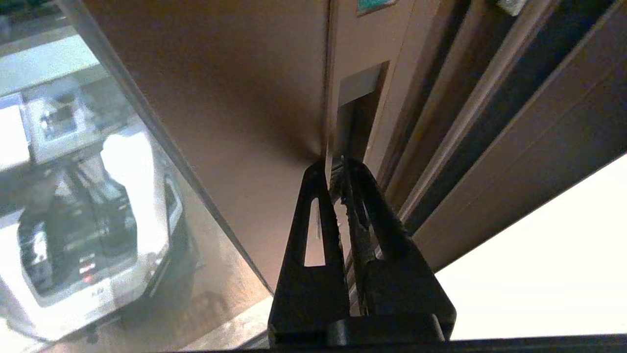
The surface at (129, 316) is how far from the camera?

84.2 cm

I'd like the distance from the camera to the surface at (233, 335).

97.9 cm

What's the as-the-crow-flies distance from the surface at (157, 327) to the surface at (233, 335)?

22.2 cm

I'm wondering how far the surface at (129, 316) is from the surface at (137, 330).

6.5 cm

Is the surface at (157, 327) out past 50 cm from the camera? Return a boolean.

true

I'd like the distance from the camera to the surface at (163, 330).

92.5 cm

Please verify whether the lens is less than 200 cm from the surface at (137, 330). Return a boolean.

true

